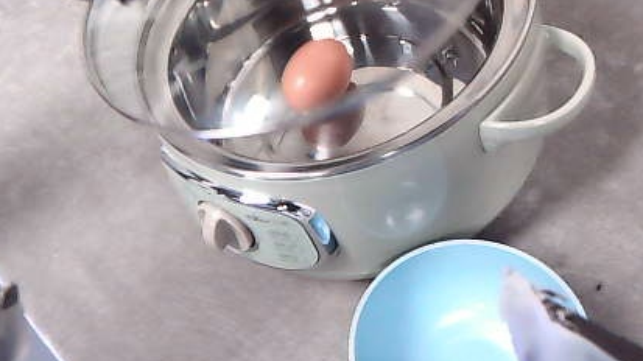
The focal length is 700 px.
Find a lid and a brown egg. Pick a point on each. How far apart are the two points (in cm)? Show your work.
Lid: at (209, 56), depth ≈ 47.7 cm
Brown egg: at (319, 67), depth ≈ 43.5 cm
Difference across the image ≈ 7.4 cm
Depth difference = 47.7 − 43.5 = 4.2 cm
Total distance = √(difference across the image² + depth difference²) = √(7.4² + 4.2²) = 8.5 cm
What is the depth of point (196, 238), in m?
0.510
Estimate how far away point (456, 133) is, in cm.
35.0
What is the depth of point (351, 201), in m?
0.363
